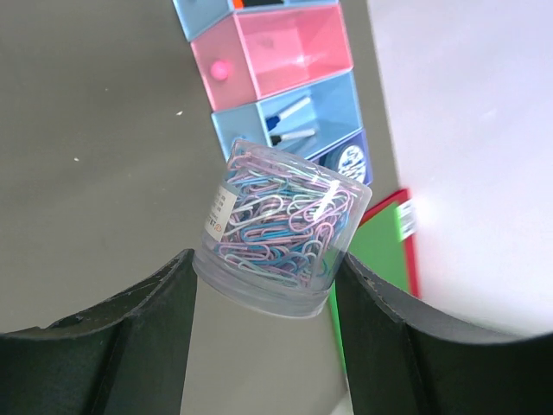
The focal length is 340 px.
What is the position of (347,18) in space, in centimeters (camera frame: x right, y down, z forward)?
(11.1, -29.8, 52.2)

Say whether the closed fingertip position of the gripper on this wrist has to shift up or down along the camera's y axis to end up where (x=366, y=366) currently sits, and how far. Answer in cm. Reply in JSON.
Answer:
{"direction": "down", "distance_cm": 2.3}

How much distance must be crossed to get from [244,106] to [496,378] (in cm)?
30.8

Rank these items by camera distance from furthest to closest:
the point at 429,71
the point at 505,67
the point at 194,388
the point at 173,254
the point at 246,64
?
the point at 429,71 → the point at 505,67 → the point at 194,388 → the point at 173,254 → the point at 246,64

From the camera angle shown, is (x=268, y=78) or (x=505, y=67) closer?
(x=268, y=78)

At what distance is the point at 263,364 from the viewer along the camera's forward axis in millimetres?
438

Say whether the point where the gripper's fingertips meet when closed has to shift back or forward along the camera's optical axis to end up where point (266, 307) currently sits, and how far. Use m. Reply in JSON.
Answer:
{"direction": "back", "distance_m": 0.033}

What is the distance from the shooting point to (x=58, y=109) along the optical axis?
0.268 m

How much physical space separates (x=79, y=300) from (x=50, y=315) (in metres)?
0.022

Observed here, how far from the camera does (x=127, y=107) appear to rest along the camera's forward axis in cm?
30.4

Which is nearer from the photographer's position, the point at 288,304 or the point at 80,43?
the point at 288,304

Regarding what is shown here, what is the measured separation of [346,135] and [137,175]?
24.3 cm

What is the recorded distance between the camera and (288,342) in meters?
0.469

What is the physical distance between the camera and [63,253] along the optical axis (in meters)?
0.276

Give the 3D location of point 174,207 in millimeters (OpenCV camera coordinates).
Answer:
(-102, -3, 342)

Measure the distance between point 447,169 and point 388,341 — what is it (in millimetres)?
591

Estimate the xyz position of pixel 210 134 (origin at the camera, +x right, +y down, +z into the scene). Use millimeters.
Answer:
(-71, -82, 365)

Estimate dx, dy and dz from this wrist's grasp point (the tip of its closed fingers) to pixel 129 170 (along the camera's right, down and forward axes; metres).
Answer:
(-0.131, -0.056, 0.160)

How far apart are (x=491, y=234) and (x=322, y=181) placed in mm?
600

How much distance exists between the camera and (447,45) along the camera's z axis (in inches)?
19.90

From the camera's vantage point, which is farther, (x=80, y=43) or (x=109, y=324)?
(x=80, y=43)

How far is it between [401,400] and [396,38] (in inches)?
23.65

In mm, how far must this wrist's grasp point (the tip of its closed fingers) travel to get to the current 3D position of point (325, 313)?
407

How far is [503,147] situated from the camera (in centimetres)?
51.6

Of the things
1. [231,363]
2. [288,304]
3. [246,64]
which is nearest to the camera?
[288,304]

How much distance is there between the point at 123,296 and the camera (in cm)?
9.1

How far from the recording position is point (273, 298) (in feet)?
0.379
